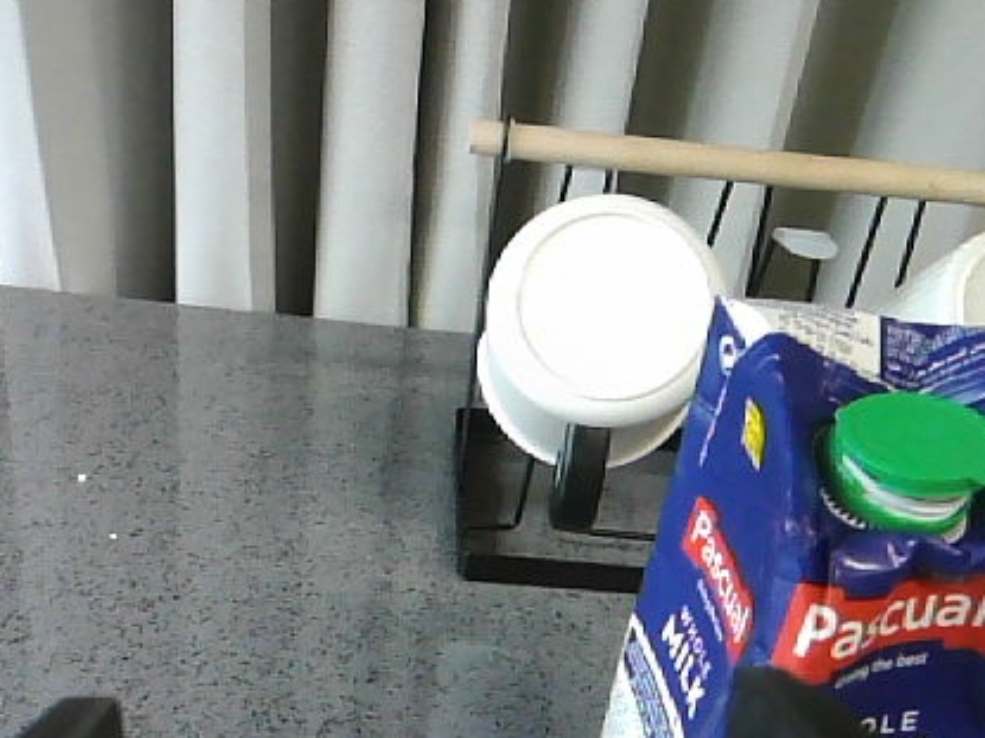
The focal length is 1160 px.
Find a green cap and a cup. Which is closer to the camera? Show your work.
Green cap: pixel (912, 454), depth ≈ 22.3 cm
Cup: pixel (606, 283), depth ≈ 41.7 cm
Depths: 22.3 < 41.7
Closer: green cap
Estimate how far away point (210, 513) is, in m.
0.517
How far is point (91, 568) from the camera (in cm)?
47.6
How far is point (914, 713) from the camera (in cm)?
24.3
